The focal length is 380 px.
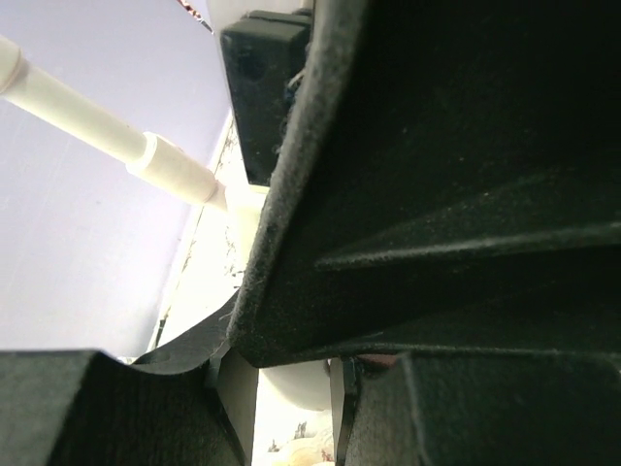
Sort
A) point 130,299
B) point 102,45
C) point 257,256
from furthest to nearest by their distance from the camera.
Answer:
point 130,299 → point 102,45 → point 257,256

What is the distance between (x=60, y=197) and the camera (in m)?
0.546

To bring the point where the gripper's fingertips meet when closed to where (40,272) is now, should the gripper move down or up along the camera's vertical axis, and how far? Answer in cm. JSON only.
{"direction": "down", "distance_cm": 3.0}

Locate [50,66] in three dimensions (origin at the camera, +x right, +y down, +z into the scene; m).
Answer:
(-0.361, -0.235, 0.517)

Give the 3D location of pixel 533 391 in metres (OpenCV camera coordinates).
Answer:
(0.019, 0.013, 0.032)

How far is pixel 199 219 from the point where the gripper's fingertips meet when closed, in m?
0.610

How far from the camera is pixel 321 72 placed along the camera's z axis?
3.9 centimetres

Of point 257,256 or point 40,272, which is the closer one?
point 257,256

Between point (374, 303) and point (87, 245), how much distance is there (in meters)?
0.632

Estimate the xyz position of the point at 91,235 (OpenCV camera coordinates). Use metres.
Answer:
(-0.346, -0.004, 0.588)

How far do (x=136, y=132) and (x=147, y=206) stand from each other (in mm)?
428

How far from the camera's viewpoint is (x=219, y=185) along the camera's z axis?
33.1 cm

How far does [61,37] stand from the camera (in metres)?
0.523

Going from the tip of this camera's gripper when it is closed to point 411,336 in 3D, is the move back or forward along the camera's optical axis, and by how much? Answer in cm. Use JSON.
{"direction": "back", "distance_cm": 8.2}

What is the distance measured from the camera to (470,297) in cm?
6.2

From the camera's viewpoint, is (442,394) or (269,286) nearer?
(442,394)

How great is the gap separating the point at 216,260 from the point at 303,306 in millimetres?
621

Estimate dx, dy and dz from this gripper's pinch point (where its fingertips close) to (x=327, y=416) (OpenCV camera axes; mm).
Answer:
(24, 209, 333)

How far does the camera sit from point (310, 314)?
0.226 ft

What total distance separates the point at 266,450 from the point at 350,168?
21.87 inches

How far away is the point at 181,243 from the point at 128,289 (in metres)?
0.126

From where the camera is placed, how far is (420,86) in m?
0.041

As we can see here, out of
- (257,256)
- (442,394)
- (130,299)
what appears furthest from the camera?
(130,299)

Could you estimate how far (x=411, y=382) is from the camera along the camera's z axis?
1.52 inches

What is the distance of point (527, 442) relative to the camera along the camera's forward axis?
30 mm

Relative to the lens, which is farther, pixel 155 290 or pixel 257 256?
pixel 155 290

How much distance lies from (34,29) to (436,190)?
64.9 cm
